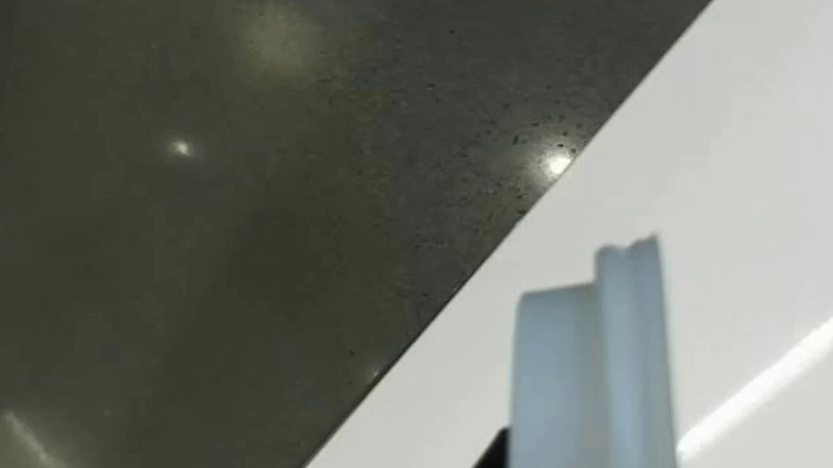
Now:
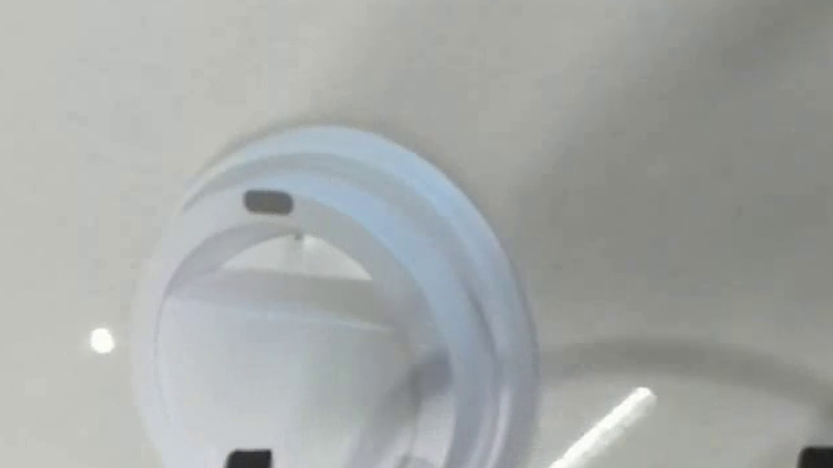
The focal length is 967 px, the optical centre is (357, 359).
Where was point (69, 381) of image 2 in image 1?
out of view
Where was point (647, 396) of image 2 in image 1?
out of view
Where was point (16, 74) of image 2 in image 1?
[441, 391]
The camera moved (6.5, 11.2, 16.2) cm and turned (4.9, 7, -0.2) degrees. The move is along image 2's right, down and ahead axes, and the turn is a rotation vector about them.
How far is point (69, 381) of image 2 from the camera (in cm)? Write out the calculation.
In image 1: out of view, so can't triangulate
Depth by eye ≈ 24.3 cm
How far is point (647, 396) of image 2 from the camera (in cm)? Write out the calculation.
In image 1: out of view, so can't triangulate
Depth by eye ≈ 17.7 cm
